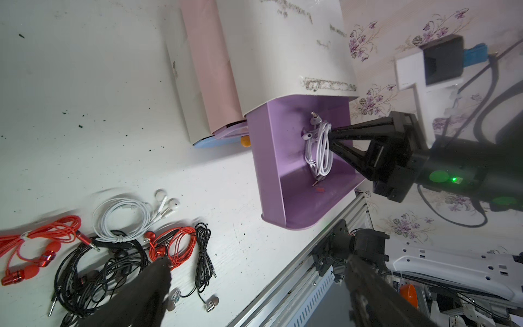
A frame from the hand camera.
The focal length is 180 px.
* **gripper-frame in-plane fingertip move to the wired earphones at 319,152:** right by 96 millimetres, down by 30 millimetres
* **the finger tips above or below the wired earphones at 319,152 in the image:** below
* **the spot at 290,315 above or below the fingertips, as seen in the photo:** below
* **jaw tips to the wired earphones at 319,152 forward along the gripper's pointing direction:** 197 millimetres
